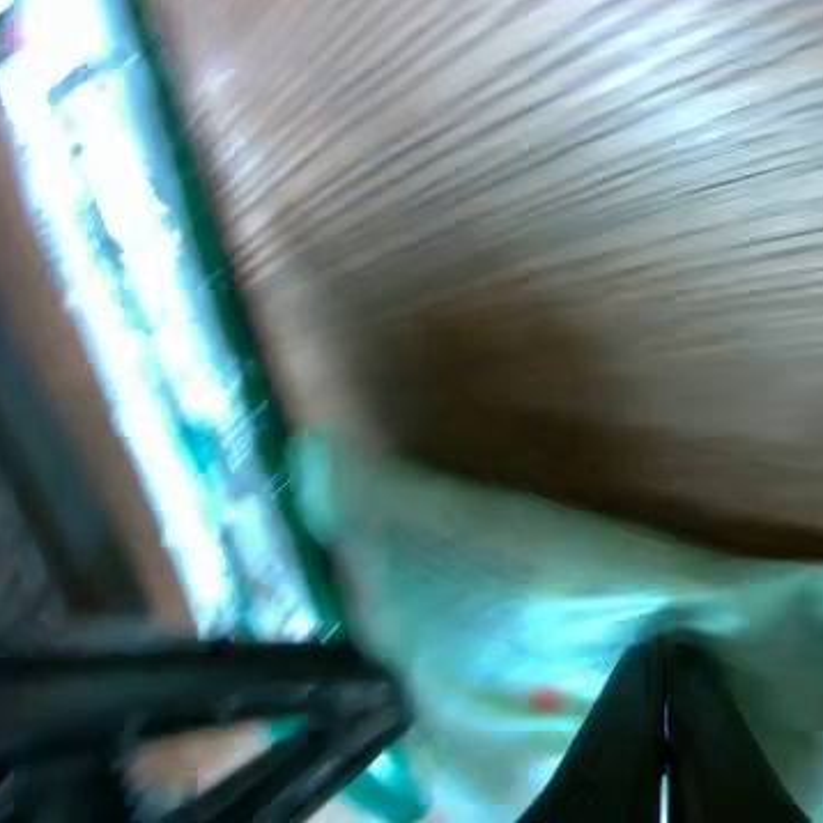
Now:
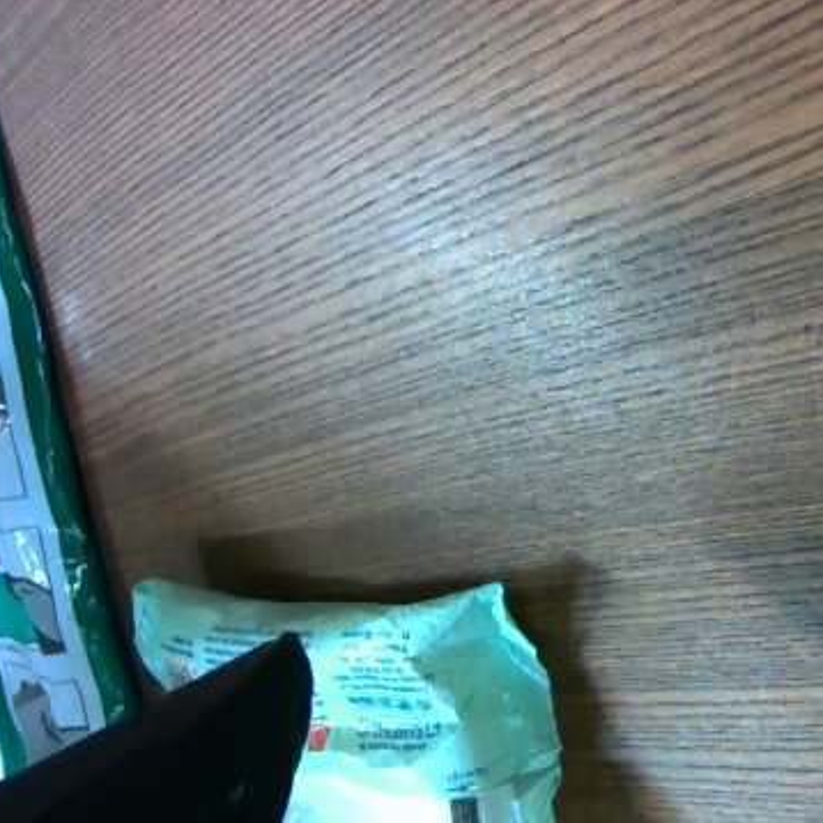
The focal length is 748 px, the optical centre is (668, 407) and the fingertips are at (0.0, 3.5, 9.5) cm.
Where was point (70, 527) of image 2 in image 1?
[239, 363]
